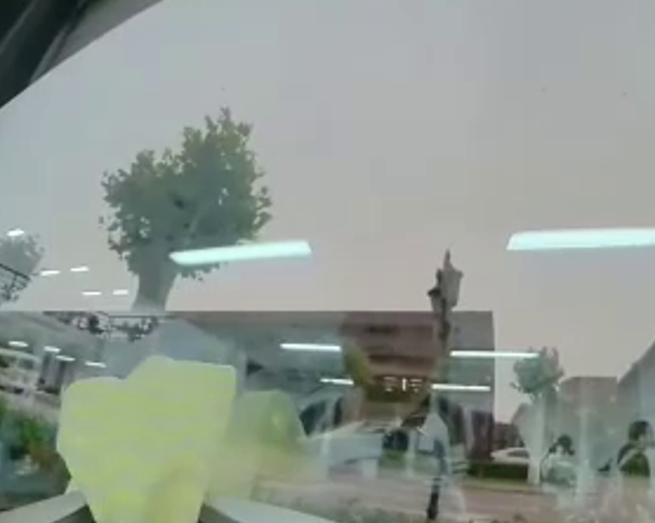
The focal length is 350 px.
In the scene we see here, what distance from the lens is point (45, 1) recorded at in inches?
27.28

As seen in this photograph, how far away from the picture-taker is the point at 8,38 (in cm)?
57.7

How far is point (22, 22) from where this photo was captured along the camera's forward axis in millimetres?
616

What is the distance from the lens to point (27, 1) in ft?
2.09

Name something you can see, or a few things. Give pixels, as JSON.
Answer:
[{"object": "cloth", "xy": [149, 415]}, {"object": "glass", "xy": [401, 104]}]
